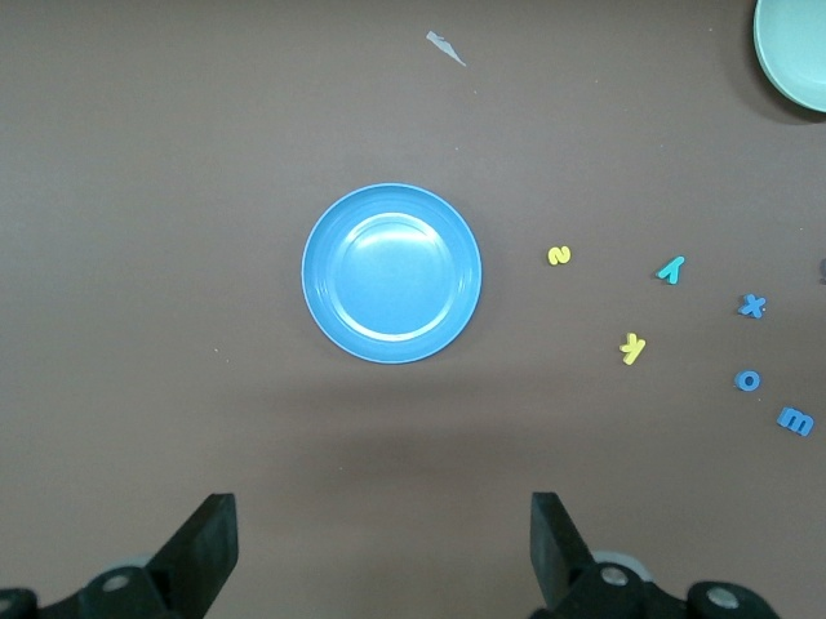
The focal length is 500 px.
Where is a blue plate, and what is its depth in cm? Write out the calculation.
Pixel: (391, 267)
Edges: (391, 183), (391, 363)
Span in pixels = 363 - 183 = 180 px
True span ≈ 19.8 cm
Distance = focal length × true span / span in pixels = 500 × 19.8 / 180 = 55.0 cm
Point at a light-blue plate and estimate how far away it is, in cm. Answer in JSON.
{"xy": [790, 26], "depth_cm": 54.6}
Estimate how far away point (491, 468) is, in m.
0.595
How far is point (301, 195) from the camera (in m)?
0.563
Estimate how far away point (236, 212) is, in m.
0.564
